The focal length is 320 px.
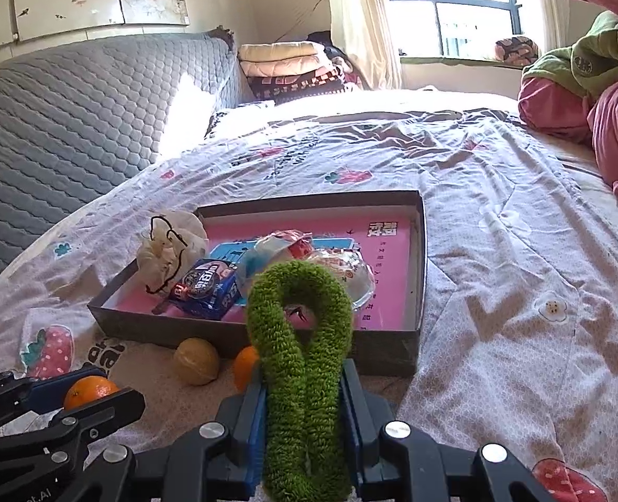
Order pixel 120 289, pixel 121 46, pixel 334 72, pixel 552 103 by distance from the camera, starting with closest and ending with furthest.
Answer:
pixel 120 289 < pixel 552 103 < pixel 121 46 < pixel 334 72

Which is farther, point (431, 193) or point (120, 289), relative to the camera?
point (431, 193)

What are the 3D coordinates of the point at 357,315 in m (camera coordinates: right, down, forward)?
(0.035, 0.046, 0.226)

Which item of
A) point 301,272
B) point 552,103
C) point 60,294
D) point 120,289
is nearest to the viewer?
point 301,272

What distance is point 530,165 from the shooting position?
43.7 centimetres

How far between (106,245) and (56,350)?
23.5 cm

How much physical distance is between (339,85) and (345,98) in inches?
22.33

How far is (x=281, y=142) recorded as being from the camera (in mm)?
766

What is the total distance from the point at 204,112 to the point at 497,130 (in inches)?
48.44

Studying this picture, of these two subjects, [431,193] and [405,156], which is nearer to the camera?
[431,193]

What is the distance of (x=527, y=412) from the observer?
135 millimetres

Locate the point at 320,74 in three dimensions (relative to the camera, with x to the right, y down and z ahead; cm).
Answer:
(7.3, -108.5, 176.0)

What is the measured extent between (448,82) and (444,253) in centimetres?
274.1

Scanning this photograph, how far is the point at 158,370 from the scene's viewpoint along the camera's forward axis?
0.720ft

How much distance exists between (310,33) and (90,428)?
295.1 cm

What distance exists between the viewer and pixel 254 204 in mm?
420

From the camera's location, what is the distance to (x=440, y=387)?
0.166 meters

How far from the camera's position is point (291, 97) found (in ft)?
6.060

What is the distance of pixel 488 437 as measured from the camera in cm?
13.0

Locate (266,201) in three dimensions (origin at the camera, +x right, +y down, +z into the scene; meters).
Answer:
(-0.054, -0.065, 0.414)

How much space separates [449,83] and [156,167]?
253.9 centimetres

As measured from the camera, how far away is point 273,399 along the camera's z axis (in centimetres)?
9.2

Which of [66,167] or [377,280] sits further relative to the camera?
[66,167]
